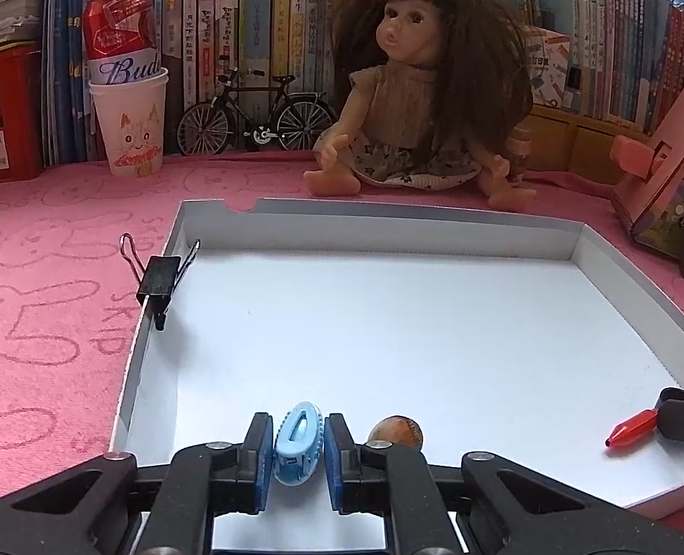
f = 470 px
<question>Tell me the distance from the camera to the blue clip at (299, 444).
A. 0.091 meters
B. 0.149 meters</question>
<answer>B</answer>
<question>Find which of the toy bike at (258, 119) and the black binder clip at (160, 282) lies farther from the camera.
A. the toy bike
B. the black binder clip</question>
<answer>A</answer>
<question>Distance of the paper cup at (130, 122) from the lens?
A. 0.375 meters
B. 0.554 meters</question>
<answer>A</answer>
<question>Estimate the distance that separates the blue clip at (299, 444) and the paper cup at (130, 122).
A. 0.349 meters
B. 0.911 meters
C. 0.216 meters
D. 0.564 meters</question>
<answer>A</answer>
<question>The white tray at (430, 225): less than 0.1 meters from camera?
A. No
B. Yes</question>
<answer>A</answer>
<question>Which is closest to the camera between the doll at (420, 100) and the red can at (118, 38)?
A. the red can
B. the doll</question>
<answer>A</answer>
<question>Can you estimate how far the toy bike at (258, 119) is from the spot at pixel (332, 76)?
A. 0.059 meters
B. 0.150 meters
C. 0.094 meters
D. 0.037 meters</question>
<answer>C</answer>
